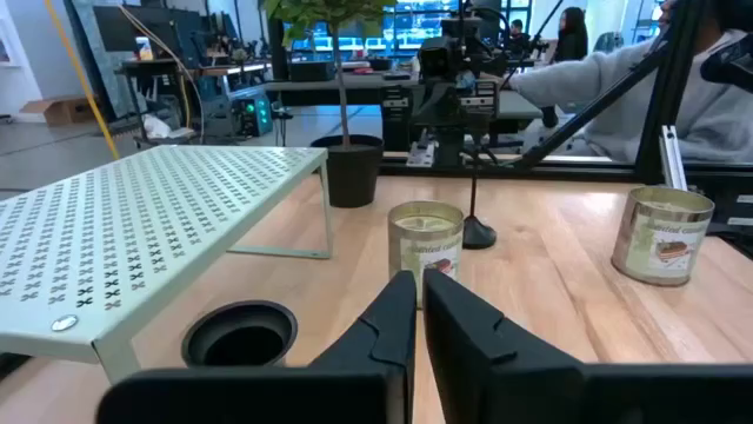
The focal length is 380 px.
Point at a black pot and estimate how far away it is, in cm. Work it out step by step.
Pixel: (241, 336)
Edges: (187, 333), (295, 333)
Apparent size = 295 - 187 = 108 px
Real size ~ 3.3 cm
Distance = focal length * real size / apparent size = 380 * 3.3 / 108 = 11.6 cm
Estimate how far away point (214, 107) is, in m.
3.705
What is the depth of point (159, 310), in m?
0.192
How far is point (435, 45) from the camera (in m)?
0.529
